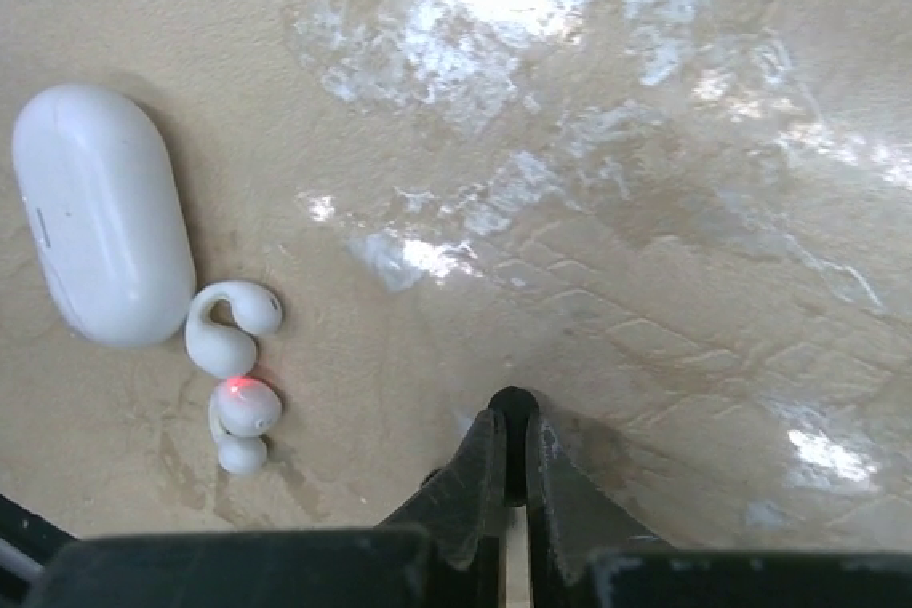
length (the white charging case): 65 mm
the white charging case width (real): 35 mm
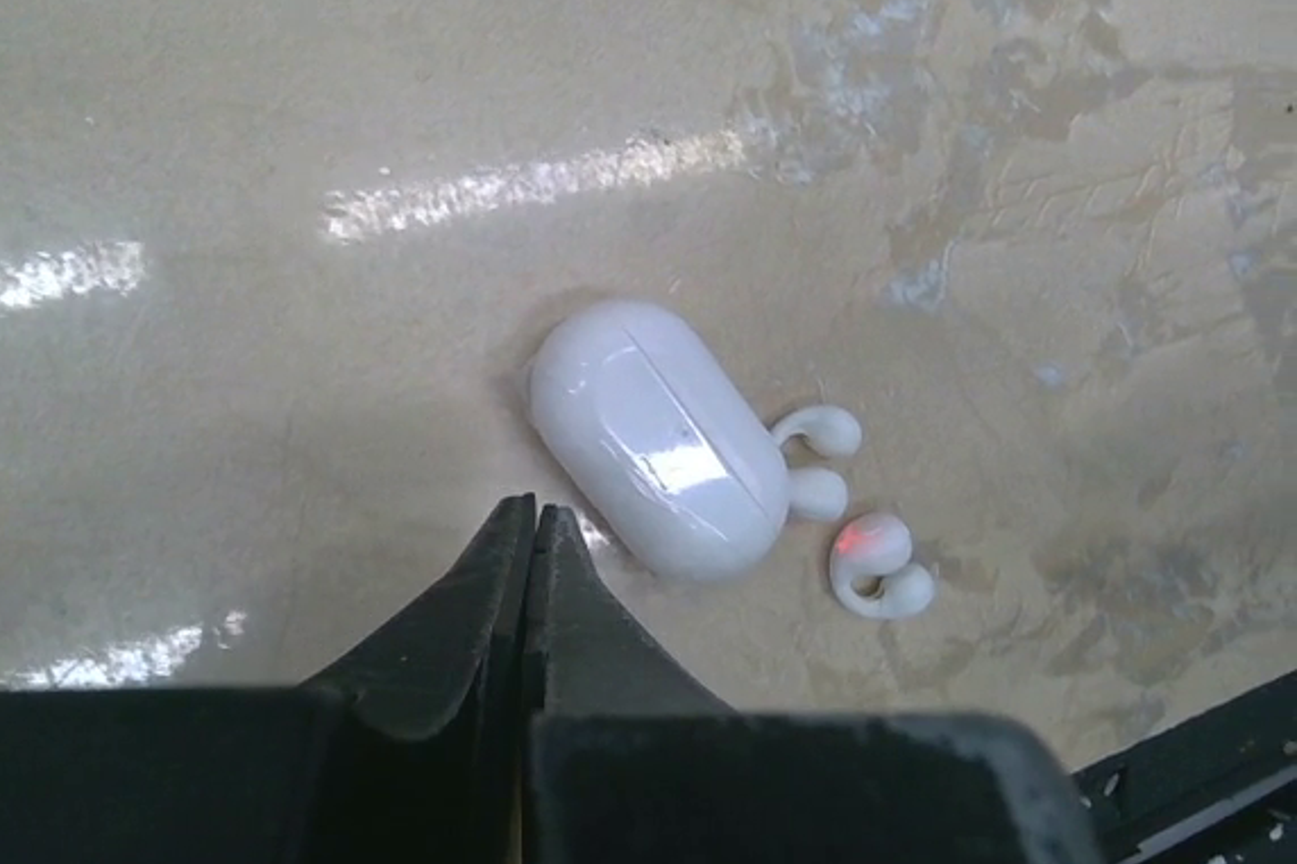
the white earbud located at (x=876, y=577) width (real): 20 mm
